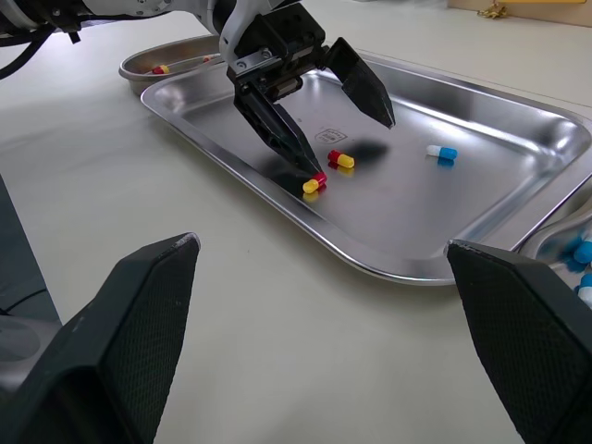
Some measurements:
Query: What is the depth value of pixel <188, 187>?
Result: 9.3 inches
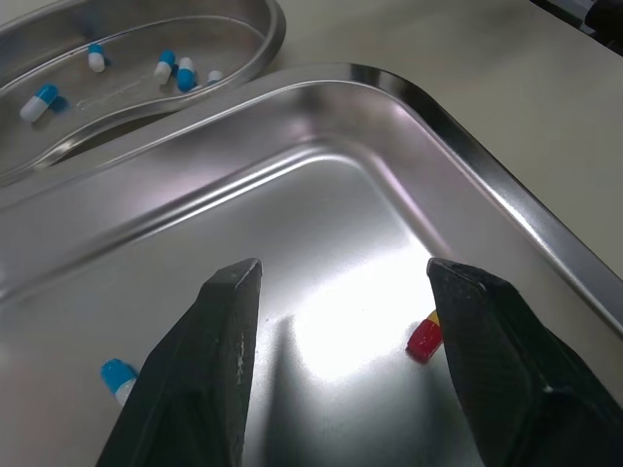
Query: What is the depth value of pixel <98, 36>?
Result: 8.0 inches
